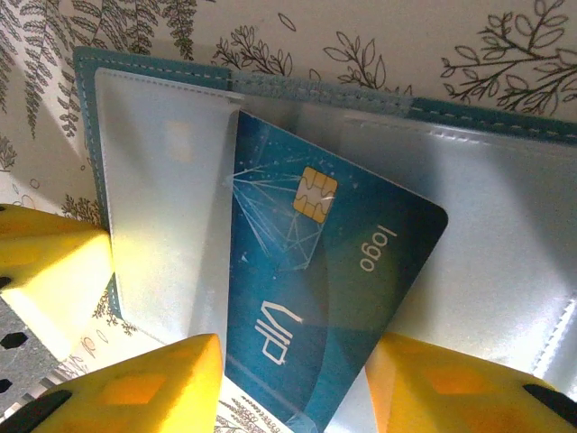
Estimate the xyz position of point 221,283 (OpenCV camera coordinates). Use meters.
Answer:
(-0.021, 0.020, 0.106)

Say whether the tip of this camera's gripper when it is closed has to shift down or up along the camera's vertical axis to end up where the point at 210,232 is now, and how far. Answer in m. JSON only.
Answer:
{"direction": "up", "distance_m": 0.031}

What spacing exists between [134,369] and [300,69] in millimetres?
76

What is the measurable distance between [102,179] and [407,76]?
0.339 ft

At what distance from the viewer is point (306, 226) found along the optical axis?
0.257 ft

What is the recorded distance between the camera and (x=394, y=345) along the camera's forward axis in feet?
0.26

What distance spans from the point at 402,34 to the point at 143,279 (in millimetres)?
112

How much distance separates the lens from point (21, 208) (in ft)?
0.42

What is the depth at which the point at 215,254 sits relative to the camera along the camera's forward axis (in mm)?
103

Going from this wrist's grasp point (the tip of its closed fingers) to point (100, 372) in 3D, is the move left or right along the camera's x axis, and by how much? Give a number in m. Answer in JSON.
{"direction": "left", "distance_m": 0.040}

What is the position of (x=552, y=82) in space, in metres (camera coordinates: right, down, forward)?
(0.049, -0.025, 0.065)

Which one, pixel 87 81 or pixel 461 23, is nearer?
pixel 461 23

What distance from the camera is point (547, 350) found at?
0.07 metres

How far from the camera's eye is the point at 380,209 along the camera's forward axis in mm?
68

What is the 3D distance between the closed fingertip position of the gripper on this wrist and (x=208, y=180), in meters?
0.05

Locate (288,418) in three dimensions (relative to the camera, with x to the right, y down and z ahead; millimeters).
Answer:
(-1, 59, 102)

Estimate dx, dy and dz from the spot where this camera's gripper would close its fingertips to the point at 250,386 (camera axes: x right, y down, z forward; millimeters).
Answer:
(-14, 16, 13)

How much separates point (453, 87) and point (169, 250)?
0.09m

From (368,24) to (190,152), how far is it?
0.176ft

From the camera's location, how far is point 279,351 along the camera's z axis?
0.09 metres

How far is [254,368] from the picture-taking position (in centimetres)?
10.2

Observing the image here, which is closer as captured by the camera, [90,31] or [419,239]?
[419,239]

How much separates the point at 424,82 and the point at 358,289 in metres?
0.05

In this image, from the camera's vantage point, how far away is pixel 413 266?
68 mm

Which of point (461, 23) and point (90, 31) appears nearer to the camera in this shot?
point (461, 23)
